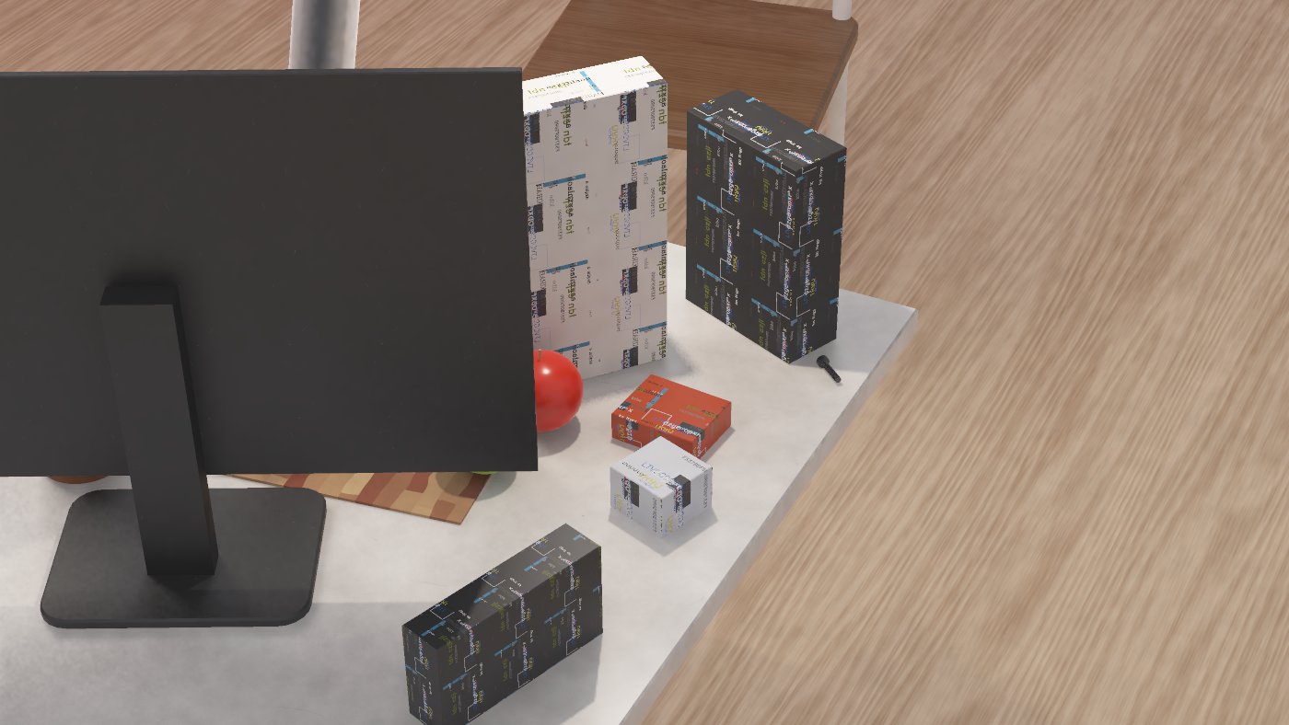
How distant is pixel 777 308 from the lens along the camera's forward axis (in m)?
2.074

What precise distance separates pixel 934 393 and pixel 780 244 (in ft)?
4.461

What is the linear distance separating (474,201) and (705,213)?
47.5 cm

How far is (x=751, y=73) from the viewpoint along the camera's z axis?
126.03 inches

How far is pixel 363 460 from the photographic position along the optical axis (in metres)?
1.808

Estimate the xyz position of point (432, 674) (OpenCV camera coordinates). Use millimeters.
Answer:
(-158, 233, 1670)

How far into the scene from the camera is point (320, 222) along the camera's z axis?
167.5 centimetres

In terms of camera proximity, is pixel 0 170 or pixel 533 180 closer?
pixel 0 170

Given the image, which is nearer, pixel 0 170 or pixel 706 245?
pixel 0 170

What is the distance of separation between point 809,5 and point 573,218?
251.1 cm

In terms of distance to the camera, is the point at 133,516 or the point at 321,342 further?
the point at 133,516

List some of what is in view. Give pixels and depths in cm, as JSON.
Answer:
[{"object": "box", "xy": [504, 628], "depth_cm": 169.7}, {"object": "bolt", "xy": [825, 364], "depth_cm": 208.2}]

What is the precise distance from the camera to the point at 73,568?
1851 mm

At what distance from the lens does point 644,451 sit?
6.295 ft

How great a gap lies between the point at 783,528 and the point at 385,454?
1360 millimetres

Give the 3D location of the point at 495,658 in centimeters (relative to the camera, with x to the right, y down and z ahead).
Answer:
(-11.3, 22.6, 170.6)

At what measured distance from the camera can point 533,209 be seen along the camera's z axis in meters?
1.943

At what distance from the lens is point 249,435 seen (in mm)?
1792
